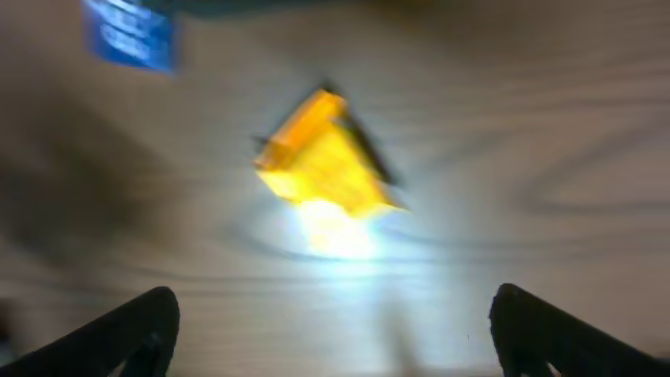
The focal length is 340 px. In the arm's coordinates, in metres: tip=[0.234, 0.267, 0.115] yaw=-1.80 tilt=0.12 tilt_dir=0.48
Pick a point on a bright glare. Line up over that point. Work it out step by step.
Bright glare: pixel (331, 229)
Where the gripper would land: (346, 189)
Offset right in the picture: about -0.008 m
Offset up in the picture: about -0.026 m
Picture right, in the arm's axes = (cos(yaw), sin(yaw)) = (cos(-1.80), sin(-1.80)) = (-0.227, -0.974)
Picture up, in the arm's axes = (-sin(yaw), cos(yaw)) = (0.974, -0.227)
Move = offset right * picture right + offset up * picture up = -0.008 * (-0.227, -0.974) + (-0.026) * (0.974, -0.227) = (-0.024, 0.014) m
New position = tip + move = (0.234, 0.267) + (-0.024, 0.014) = (0.210, 0.281) m
Length of the move = sqrt((-0.024)^2 + 0.014^2) = 0.028 m
Lined up already (within 0.02 m)? 0.028 >= 0.02, so no
